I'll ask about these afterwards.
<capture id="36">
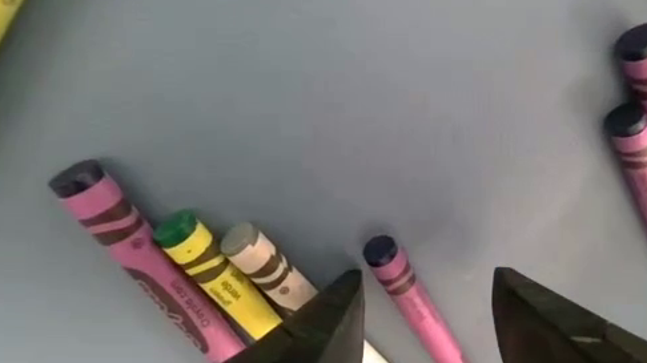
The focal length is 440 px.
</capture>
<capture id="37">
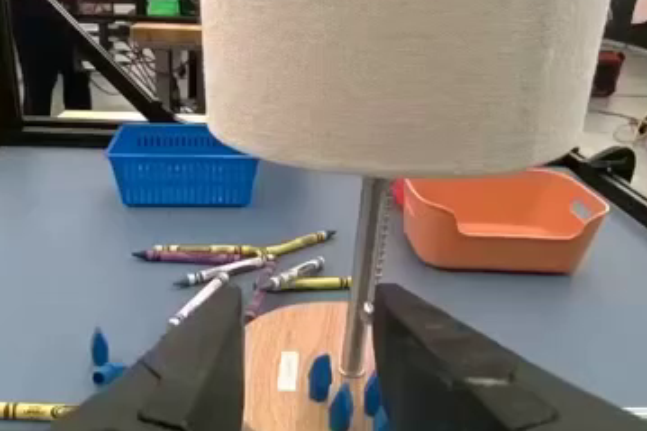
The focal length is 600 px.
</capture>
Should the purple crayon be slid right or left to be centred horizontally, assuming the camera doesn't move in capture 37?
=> right
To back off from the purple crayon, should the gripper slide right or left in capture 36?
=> left
